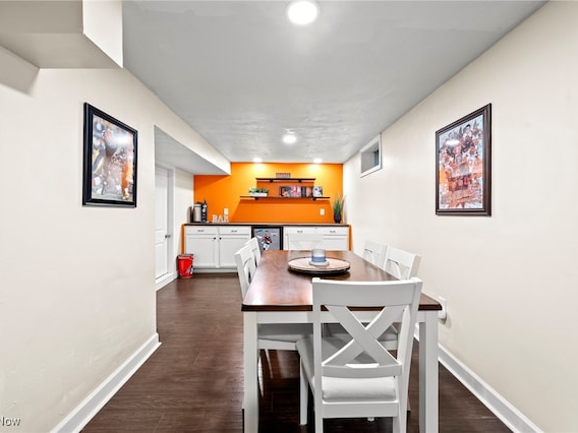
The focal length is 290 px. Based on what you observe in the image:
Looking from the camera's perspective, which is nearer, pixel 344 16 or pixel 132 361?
pixel 344 16

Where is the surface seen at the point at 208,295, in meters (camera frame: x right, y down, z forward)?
(-1.10, 1.07, 3.94)

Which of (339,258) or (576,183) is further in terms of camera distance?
(339,258)

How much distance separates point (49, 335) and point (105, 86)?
1413mm

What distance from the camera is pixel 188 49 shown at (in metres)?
1.73

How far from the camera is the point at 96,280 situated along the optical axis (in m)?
1.69

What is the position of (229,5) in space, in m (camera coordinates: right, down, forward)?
(-0.28, -1.00, 1.37)

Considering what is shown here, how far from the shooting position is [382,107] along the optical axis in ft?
8.95

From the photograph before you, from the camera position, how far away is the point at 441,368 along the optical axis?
2134mm

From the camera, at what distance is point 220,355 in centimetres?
232

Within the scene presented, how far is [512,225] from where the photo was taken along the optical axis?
5.21 ft

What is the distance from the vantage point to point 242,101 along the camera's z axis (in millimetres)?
2551

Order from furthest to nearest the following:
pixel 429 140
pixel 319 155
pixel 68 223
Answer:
pixel 319 155
pixel 429 140
pixel 68 223

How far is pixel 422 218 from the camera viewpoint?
8.28ft

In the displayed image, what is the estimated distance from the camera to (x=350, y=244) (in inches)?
206

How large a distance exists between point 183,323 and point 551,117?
321 cm

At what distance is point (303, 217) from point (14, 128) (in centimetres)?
485

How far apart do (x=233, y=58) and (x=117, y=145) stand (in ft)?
3.07

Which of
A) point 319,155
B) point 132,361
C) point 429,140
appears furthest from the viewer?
point 319,155

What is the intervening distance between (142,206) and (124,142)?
520 millimetres

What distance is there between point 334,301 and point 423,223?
69.2 inches

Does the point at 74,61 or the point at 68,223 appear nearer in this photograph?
the point at 74,61

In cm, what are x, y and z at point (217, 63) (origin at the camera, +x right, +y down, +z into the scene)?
(-47, -101, 190)
